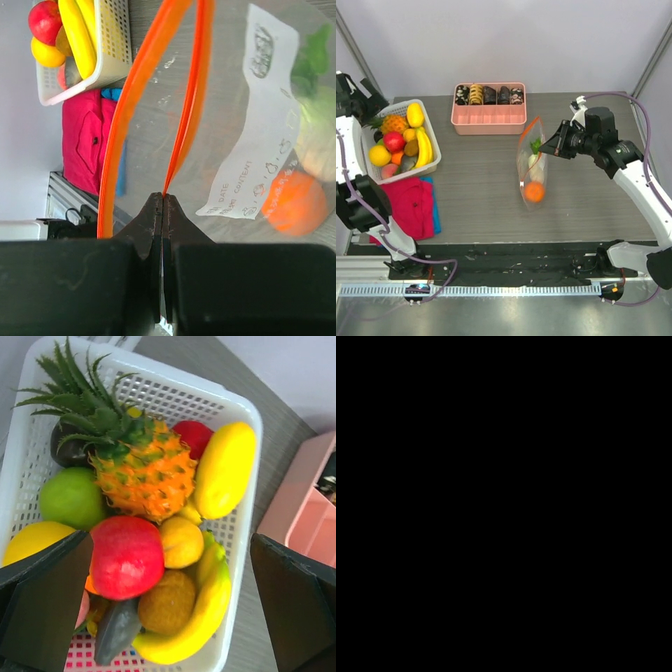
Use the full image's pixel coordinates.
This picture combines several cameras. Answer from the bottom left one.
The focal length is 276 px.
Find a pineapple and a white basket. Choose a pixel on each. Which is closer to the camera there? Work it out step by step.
Pineapple: pixel (137, 469), depth ≈ 24.8 cm
White basket: pixel (162, 381), depth ≈ 30.1 cm
Comparison: 24.8 < 30.1
Closer to the camera: pineapple
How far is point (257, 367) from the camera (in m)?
0.443
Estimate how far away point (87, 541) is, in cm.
14.3
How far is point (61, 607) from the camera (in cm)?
10.9
